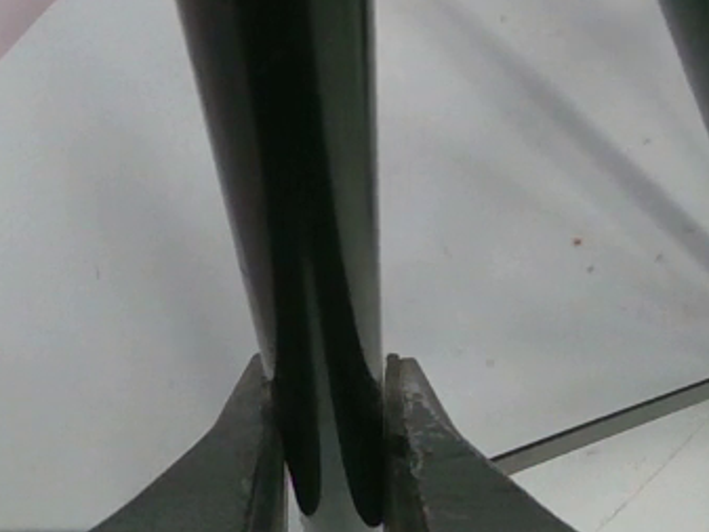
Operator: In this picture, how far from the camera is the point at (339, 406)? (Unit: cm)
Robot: The depth is 10.5 centimetres.
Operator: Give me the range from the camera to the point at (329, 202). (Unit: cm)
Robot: I'd estimate 8.0 centimetres.
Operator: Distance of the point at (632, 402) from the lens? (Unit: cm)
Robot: 28.9 centimetres.
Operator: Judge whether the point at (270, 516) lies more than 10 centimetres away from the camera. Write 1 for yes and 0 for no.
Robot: 0
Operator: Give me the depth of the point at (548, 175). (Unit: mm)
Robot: It's about 328 millimetres away.
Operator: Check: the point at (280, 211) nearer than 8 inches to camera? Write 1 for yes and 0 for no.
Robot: 1
